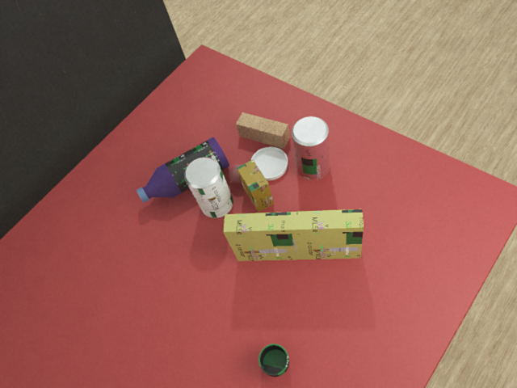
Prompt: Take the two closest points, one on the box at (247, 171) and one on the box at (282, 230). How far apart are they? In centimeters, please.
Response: approximately 6.8 cm

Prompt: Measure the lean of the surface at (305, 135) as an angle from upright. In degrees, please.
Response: approximately 90 degrees

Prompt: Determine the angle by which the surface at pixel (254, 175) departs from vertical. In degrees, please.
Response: approximately 90 degrees

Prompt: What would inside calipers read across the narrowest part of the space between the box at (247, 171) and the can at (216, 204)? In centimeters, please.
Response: approximately 2.8 cm

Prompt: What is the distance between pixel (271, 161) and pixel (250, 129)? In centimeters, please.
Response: approximately 8.0 cm

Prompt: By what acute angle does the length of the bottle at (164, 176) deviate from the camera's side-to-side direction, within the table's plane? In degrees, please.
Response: approximately 30 degrees

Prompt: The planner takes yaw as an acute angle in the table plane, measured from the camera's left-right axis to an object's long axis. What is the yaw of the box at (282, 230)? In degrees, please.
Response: approximately 2 degrees

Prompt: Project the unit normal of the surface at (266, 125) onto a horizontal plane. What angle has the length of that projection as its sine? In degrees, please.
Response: approximately 0 degrees

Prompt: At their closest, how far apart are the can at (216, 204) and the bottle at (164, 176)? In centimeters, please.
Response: approximately 1.7 cm

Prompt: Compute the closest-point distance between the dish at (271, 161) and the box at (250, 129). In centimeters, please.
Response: approximately 0.9 cm

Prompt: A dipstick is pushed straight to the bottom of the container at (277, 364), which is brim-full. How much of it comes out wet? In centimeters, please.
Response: approximately 2.5 cm

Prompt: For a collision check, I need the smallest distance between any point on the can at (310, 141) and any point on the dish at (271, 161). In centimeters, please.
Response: approximately 1.8 cm

